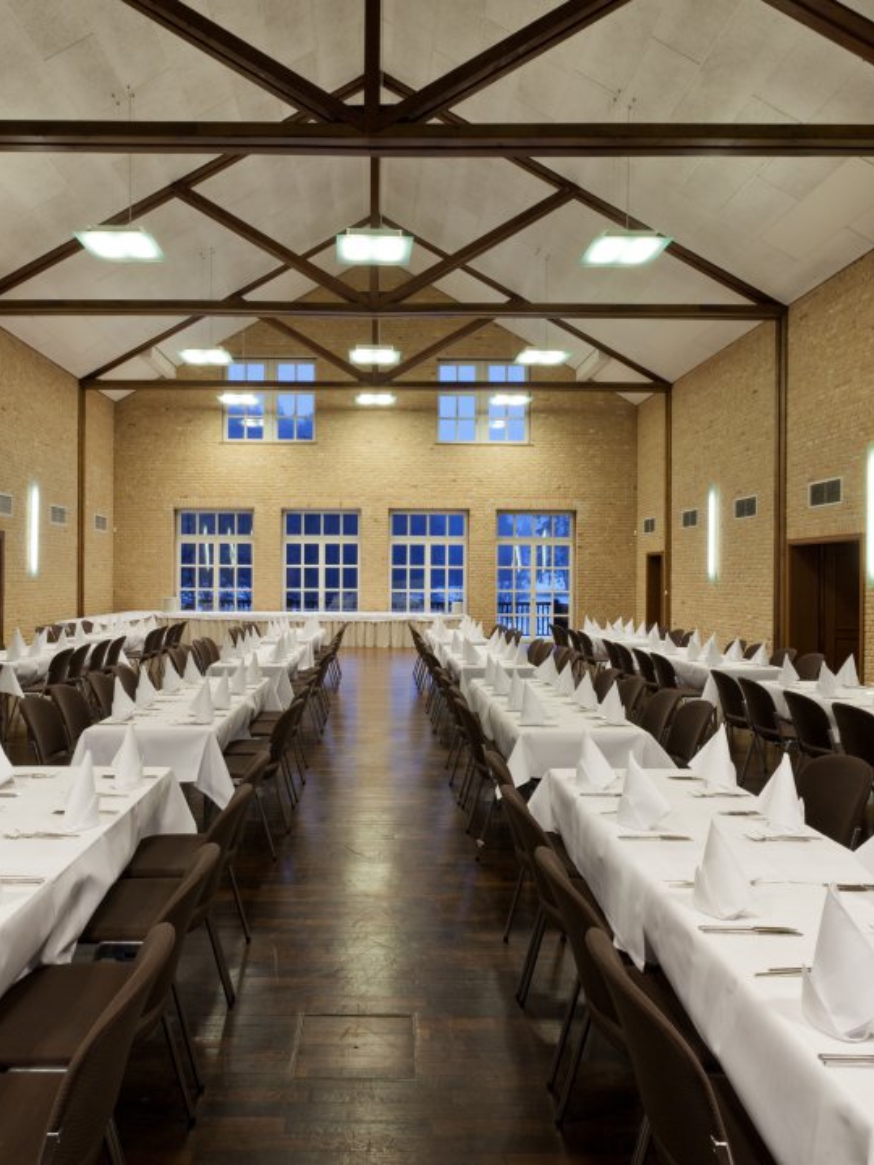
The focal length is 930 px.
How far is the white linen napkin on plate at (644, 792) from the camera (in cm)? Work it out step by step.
Edges: (633, 753), (633, 829)
True size ~ 25.9 cm
Size in the image = 829 - 753 = 76 px
Distance from the camera = focal length * true size / size in the image = 930 * 25.9 / 76 = 316.9 cm
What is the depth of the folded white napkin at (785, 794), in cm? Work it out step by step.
Edges: (783, 754), (803, 829)
True size ~ 26.6 cm
Size in the image = sqrt((803 - 783)**2 + (829 - 754)**2) = 78 px
Distance from the camera = focal length * true size / size in the image = 930 * 26.6 / 78 = 317.2 cm
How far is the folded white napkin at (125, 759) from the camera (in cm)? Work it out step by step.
Edges: (127, 725), (127, 792)
True size ~ 27.5 cm
Size in the image = 792 - 725 = 67 px
Distance from the camera = focal length * true size / size in the image = 930 * 27.5 / 67 = 381.7 cm
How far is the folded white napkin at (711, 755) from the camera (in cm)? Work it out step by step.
Edges: (721, 724), (721, 792)
True size ~ 27.9 cm
Size in the image = 792 - 724 = 68 px
Distance from the camera = focal length * true size / size in the image = 930 * 27.9 / 68 = 381.6 cm
